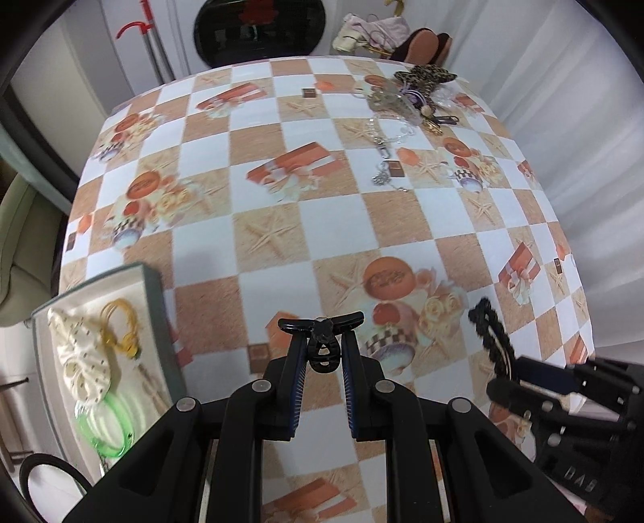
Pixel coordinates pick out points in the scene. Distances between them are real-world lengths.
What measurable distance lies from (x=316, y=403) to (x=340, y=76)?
448 millimetres

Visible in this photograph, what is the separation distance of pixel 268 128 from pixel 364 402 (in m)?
0.301

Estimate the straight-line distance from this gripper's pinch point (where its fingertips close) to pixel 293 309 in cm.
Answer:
8.2

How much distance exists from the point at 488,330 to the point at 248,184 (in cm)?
24.7

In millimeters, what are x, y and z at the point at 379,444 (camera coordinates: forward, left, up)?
(180, -49, -150)

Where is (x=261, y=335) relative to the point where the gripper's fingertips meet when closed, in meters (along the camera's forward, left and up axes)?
(0.068, 0.053, -0.016)

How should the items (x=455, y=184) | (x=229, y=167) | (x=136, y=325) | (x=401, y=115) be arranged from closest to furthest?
(x=136, y=325) < (x=229, y=167) < (x=455, y=184) < (x=401, y=115)

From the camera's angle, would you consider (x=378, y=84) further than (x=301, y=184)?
Yes

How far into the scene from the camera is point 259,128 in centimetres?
26.0

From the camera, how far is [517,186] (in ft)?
0.966

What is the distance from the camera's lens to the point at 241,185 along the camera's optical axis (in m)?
0.236

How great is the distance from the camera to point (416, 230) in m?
0.243

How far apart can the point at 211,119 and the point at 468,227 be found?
35.4 cm

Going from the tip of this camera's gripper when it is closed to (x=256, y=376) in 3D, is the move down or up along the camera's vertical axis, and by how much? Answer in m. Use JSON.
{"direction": "down", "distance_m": 0.049}

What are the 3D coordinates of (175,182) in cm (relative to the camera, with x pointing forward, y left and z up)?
(23.0, 16.9, 10.5)

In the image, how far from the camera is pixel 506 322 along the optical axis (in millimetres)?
226

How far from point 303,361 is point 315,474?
0.153m

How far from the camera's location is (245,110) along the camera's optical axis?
268 millimetres

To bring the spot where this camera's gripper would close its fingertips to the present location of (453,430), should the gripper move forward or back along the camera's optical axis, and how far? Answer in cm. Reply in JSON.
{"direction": "back", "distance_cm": 7.4}

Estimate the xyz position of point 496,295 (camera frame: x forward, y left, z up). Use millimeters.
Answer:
(234, -196, -23)

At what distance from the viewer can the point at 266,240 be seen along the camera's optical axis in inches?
8.74

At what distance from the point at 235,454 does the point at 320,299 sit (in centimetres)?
16.7

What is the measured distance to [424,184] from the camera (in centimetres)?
26.3

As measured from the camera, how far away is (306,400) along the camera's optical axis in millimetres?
187

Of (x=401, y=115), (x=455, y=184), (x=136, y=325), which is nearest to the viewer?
(x=136, y=325)

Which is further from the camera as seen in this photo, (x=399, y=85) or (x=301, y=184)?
(x=399, y=85)

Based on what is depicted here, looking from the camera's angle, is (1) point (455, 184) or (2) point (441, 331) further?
(1) point (455, 184)
